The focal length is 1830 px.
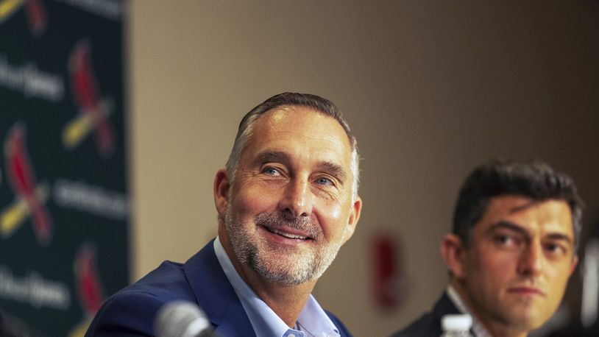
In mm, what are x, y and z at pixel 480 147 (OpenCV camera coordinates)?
(1568, -181, 15831)

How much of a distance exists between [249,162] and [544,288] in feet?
6.40

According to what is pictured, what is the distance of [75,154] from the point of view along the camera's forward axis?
9.67 m

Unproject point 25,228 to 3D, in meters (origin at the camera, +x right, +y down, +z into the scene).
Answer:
(-1.37, 0.30, 9.14)

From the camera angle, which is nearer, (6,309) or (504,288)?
(504,288)

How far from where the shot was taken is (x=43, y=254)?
365 inches

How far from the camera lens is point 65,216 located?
375 inches

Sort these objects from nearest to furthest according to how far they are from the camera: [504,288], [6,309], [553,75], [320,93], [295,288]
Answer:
[295,288] → [504,288] → [6,309] → [320,93] → [553,75]

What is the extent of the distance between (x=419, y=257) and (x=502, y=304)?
26.1 feet

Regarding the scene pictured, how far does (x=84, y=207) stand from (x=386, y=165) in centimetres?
490

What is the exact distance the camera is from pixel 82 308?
9.52 m

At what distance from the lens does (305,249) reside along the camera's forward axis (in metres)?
4.80

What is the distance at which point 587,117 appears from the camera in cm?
1780

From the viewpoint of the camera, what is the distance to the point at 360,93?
13.8 m

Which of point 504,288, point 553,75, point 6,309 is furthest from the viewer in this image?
point 553,75

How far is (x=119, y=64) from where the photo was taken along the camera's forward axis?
10252 millimetres

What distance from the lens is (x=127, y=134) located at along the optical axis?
33.7ft

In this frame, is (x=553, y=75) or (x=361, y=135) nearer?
(x=361, y=135)

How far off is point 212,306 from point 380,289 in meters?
9.25

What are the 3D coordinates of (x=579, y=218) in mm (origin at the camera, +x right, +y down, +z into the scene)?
(1066, 189, 6977)

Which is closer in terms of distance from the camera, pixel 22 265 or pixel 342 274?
pixel 22 265

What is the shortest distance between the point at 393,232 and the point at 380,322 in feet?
2.54

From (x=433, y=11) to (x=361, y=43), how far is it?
1.50m
